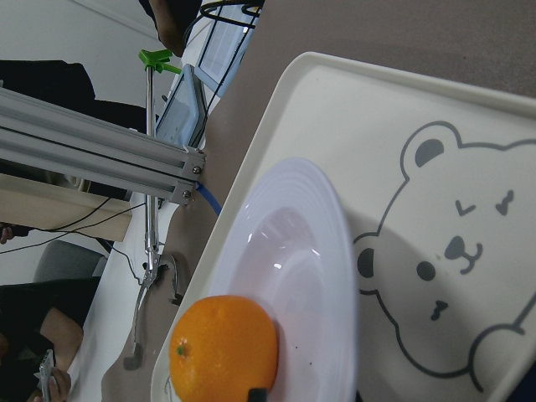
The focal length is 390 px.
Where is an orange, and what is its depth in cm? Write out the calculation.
Location: (222, 349)
Edges: (170, 348), (276, 348)
Span in the image = 276 - 170 = 106 px
Real span: about 5.8 cm
Depth = focal length * real span / span in the image = 390 * 5.8 / 106 = 21.3 cm
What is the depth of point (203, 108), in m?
0.724
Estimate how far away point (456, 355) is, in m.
0.170
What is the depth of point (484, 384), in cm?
15.8
